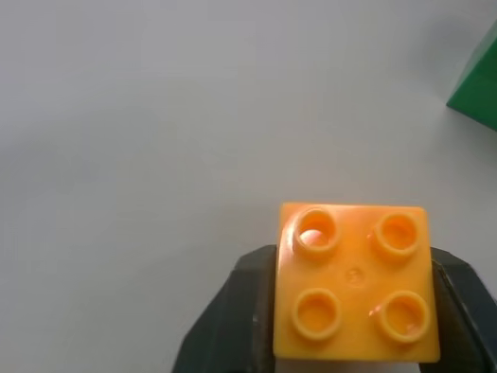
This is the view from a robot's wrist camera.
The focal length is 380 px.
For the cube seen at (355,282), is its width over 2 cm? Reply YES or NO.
YES
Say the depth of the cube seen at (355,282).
7.9 cm
